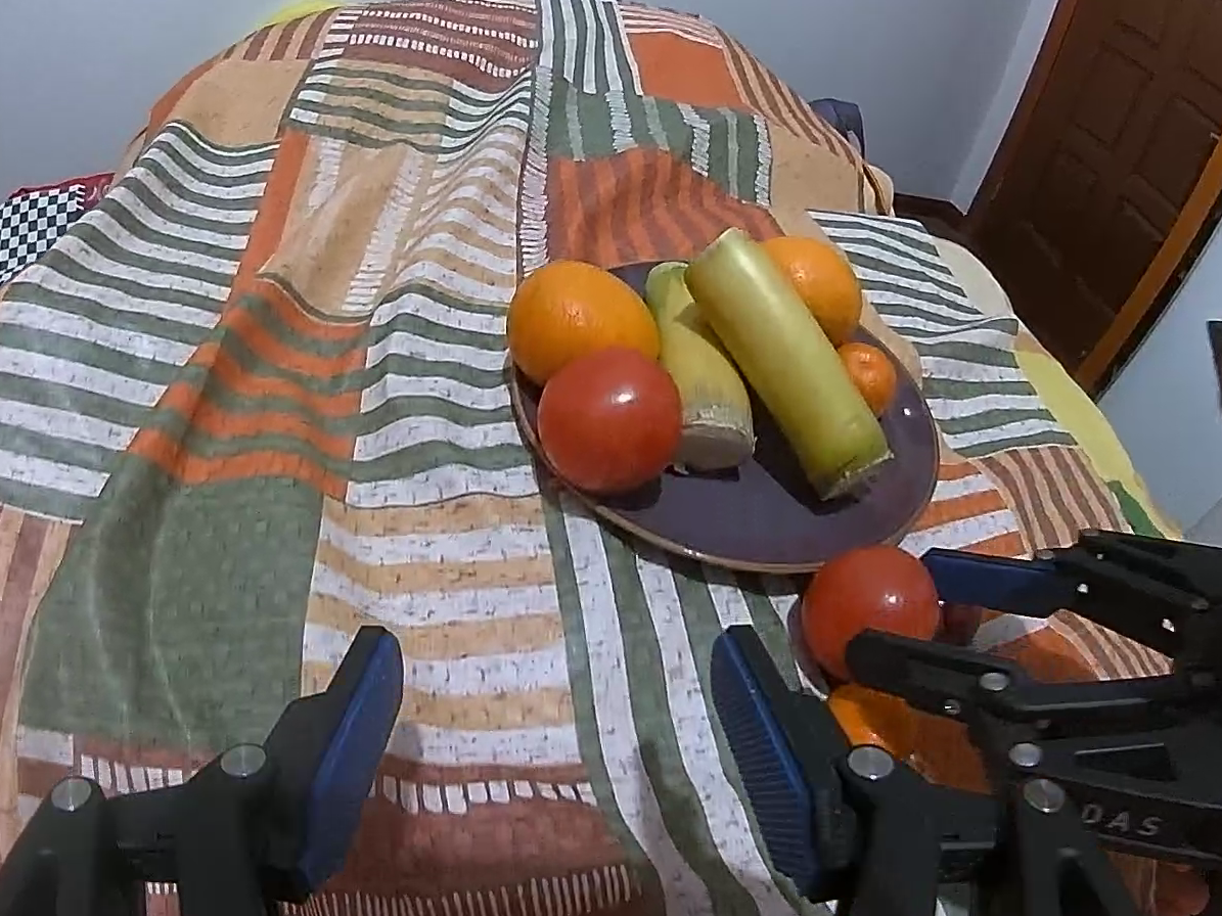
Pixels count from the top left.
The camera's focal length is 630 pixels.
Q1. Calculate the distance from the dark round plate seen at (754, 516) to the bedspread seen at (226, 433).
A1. approx. 0.209 m

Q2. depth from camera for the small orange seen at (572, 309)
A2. approx. 0.229 m

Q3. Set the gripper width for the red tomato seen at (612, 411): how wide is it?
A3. approx. 0.049 m

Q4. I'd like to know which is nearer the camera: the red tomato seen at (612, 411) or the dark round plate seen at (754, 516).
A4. the red tomato

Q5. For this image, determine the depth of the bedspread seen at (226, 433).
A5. approx. 0.223 m

